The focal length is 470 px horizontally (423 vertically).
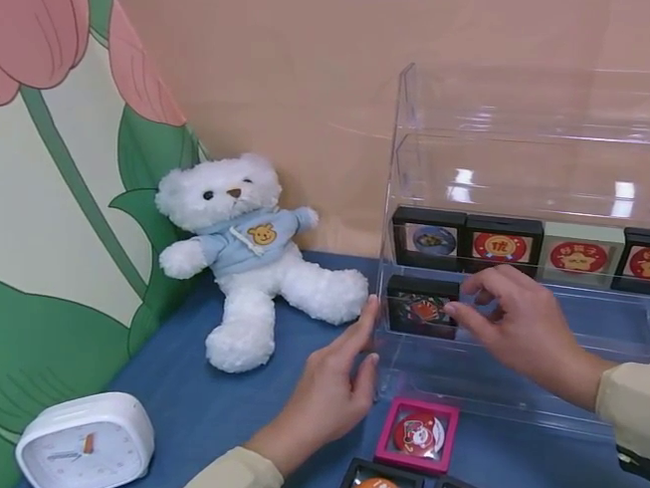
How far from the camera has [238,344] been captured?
54.8 cm

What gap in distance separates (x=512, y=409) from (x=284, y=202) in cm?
45.2

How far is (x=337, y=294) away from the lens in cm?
60.0

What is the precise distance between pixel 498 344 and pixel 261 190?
1.273 ft

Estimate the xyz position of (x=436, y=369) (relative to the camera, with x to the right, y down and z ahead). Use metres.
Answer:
(0.133, 0.169, 0.563)

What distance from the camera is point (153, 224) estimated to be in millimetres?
654

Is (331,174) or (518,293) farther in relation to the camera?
(331,174)

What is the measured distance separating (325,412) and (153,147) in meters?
0.427

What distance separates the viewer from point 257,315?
0.594 m

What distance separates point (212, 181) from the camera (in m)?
0.625

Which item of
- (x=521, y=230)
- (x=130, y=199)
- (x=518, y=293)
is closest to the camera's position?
(x=518, y=293)

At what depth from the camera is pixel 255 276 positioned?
637 mm

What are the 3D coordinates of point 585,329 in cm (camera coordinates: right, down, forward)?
(31.6, 11.8, 53.5)

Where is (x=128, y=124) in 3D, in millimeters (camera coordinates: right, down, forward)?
(-227, -157, 607)

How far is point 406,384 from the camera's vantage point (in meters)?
0.538

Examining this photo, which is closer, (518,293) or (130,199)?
(518,293)

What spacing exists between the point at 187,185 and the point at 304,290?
0.207 m

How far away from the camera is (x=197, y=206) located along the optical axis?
0.626 meters

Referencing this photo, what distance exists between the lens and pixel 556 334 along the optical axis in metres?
0.353

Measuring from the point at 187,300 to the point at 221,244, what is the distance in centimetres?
12.6

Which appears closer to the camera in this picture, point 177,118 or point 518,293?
point 518,293

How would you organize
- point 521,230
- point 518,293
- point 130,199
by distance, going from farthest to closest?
point 130,199 → point 521,230 → point 518,293

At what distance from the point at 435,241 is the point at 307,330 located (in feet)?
0.803
